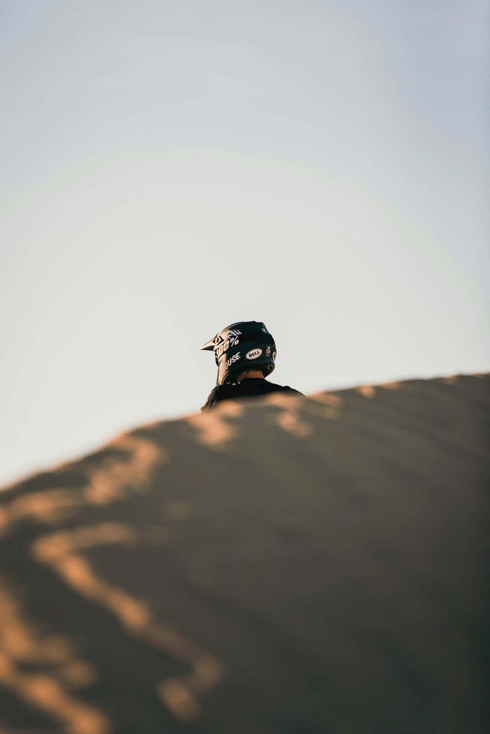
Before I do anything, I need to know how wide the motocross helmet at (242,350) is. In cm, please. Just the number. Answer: 28.6
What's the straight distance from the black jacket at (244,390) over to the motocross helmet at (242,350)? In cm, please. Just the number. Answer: 69.0
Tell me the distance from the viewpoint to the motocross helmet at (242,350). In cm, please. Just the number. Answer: 474.3
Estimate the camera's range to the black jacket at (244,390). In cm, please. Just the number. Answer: 407.4
